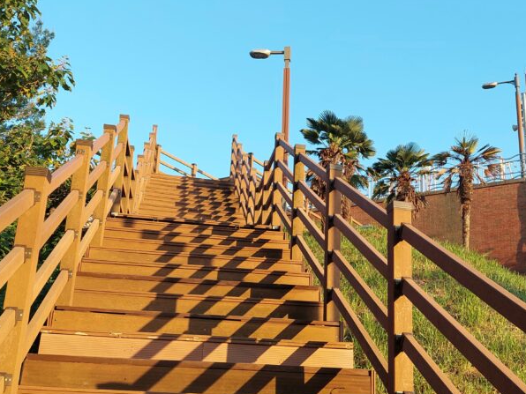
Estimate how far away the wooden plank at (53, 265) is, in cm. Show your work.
Opposite edges: (73, 230), (33, 290)
Real size ≈ 38.0 cm
Size in pixels = sqrt((73 - 33)^2 + (290 - 230)^2) = 72 px
Focal length ≈ 620 px
Distance = focal length * real size / size in pixels = 620 * 38.0 / 72 = 327.2 cm
